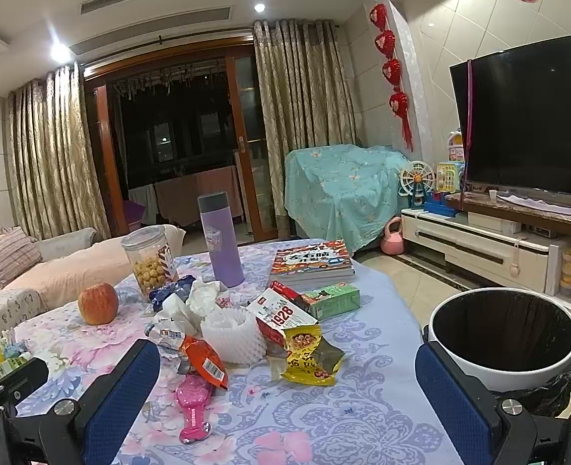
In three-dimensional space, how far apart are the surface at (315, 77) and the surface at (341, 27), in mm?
They're about 750 millimetres apart.
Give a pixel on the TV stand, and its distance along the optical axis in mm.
(528, 240), 1019 millimetres
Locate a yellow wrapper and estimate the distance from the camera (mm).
(309, 352), 293 millimetres
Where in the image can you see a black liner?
(502, 335)
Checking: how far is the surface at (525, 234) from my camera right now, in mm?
Close to 1073 millimetres.
